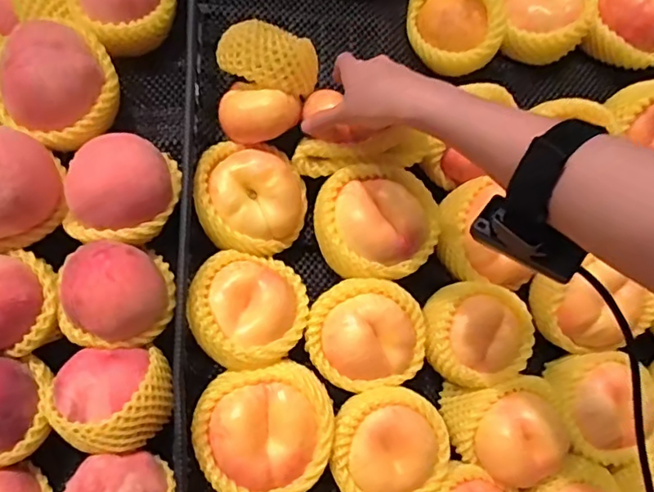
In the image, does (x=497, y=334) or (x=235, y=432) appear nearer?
(x=235, y=432)

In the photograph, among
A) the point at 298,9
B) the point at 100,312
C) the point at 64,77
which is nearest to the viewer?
the point at 100,312

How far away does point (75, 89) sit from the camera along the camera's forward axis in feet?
1.484

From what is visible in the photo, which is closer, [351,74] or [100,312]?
[100,312]

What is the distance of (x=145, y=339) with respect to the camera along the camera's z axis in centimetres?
43.6

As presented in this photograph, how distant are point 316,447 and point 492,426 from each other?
0.521 ft

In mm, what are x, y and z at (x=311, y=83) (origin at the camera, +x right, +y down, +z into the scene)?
(-17, -146, 496)

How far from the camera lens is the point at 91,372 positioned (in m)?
0.403

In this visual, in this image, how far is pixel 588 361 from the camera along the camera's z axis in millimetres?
519

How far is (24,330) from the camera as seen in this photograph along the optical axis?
41.2cm

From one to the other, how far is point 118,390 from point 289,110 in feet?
0.903

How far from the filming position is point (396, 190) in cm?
48.8

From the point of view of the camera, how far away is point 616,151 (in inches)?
11.62

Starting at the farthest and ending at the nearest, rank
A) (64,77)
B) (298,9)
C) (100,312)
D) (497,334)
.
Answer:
(298,9), (497,334), (64,77), (100,312)

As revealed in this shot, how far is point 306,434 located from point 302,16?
0.411m

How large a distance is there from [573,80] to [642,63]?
0.068m

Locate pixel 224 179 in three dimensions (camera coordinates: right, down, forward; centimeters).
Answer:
(-9.0, -5.6, 46.0)

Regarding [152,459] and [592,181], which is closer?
[592,181]

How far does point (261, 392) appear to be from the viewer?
429 mm

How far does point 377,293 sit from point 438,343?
7.4 centimetres

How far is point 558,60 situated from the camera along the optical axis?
62.4 cm

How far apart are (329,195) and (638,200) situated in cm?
25.4

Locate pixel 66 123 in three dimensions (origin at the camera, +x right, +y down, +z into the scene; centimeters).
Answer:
(-22.8, -10.6, 45.7)
